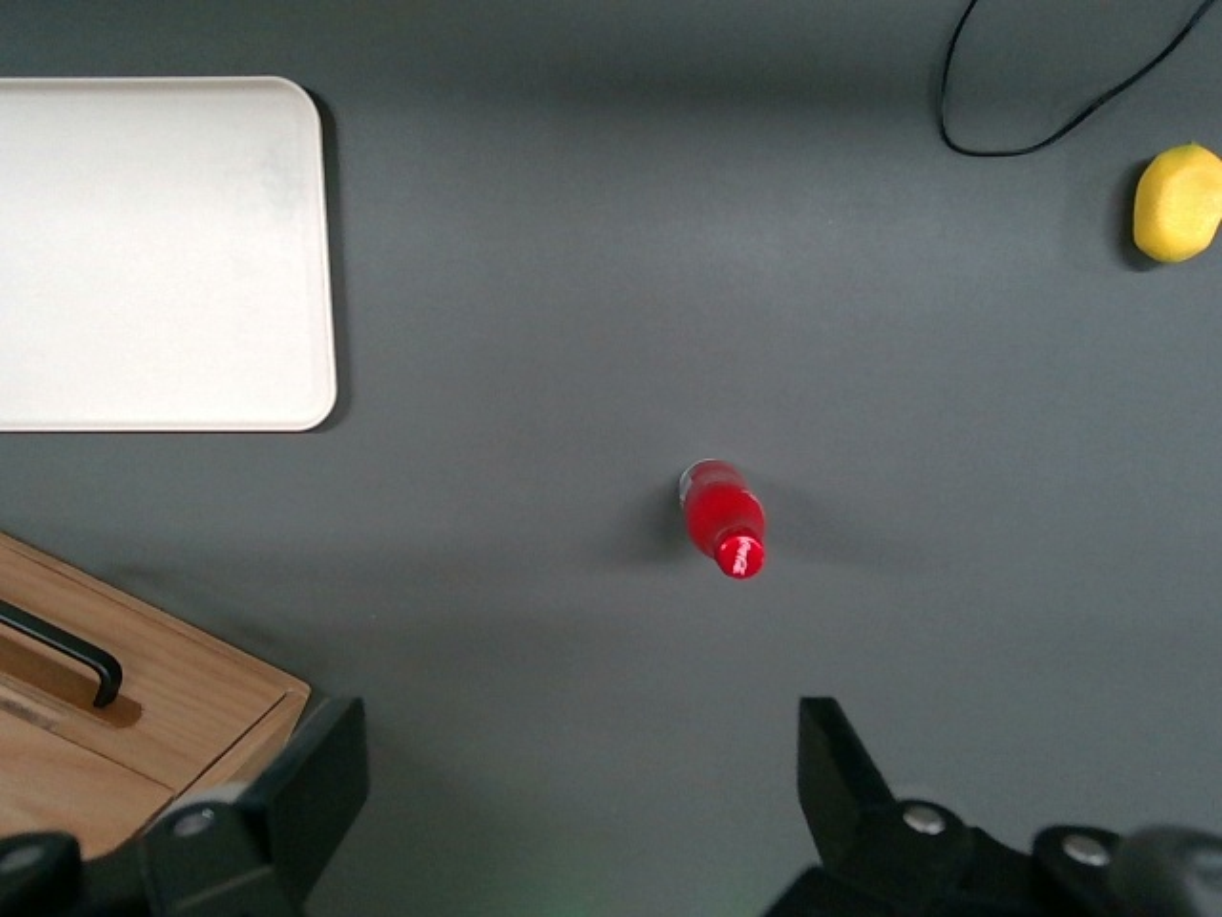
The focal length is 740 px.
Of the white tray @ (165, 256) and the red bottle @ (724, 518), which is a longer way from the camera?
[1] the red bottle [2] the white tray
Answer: 2
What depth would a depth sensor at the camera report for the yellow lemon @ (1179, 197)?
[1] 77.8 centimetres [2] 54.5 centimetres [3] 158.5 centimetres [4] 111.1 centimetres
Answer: 2
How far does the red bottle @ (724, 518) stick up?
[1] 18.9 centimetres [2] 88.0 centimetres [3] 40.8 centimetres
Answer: 1
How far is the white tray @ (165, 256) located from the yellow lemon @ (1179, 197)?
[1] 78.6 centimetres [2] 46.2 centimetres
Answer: 1
